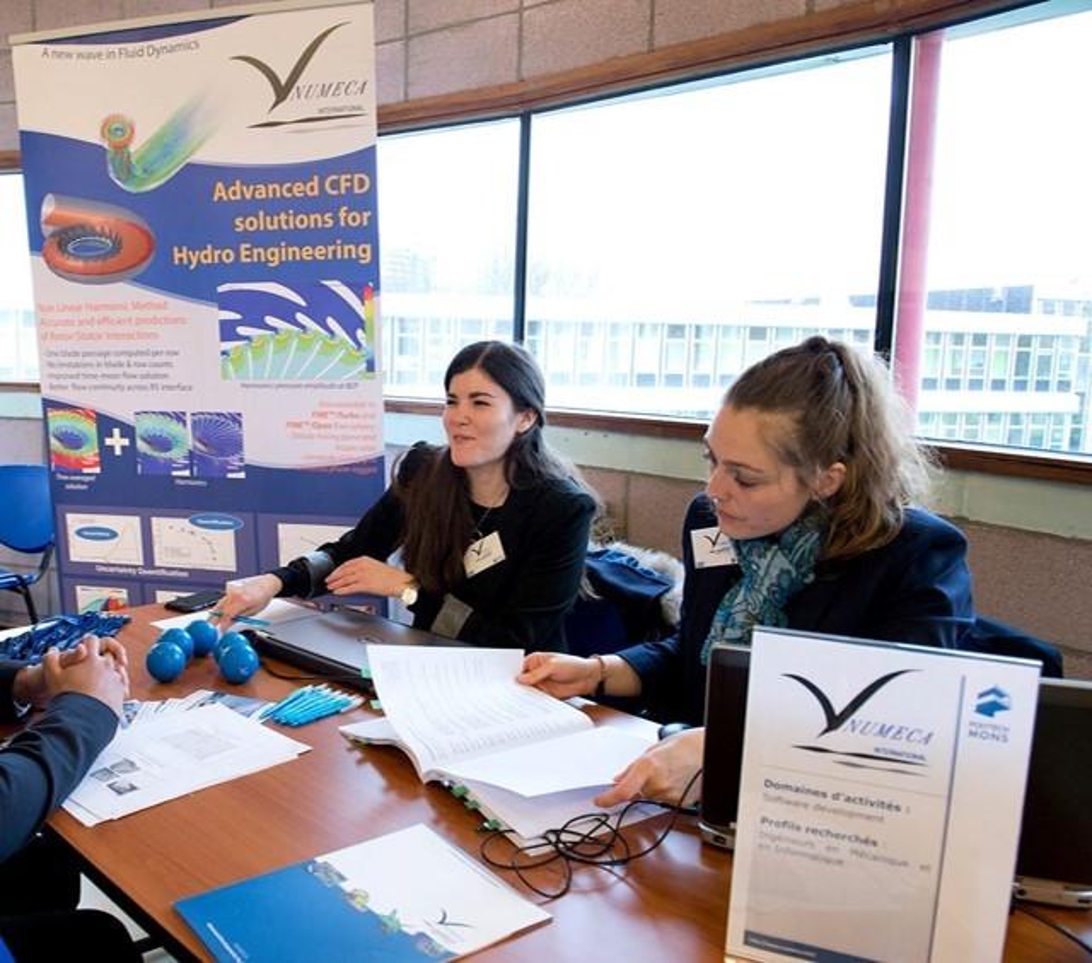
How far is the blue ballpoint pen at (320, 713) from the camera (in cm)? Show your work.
Edges: (297, 719), (349, 701)
Real size across the view ≈ 8.5 cm
Size in pixels = √((349 − 297)² + (719 − 701)²) = 55 px
Focal length ≈ 920 px
Depth = focal length × real size ÷ size in pixels = 920 × 8.5 ÷ 55 = 142.2 cm
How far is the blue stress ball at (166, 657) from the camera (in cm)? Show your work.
Edges: (164, 635), (164, 684)
Real size across the view ≈ 8.2 cm
Size in pixels = 684 − 635 = 49 px
Depth = focal length × real size ÷ size in pixels = 920 × 8.2 ÷ 49 = 154.0 cm
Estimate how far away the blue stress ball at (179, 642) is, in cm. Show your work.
Edges: (161, 633), (194, 652)
Real size across the view ≈ 6.7 cm
Size in pixels = √((194 − 161)² + (652 − 633)²) = 38 px
Depth = focal length × real size ÷ size in pixels = 920 × 6.7 ÷ 38 = 162.2 cm
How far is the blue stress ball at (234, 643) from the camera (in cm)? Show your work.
Edges: (213, 656), (249, 641)
Real size across the view ≈ 6.8 cm
Size in pixels = √((249 − 213)² + (656 − 641)²) = 39 px
Depth = focal length × real size ÷ size in pixels = 920 × 6.8 ÷ 39 = 160.4 cm
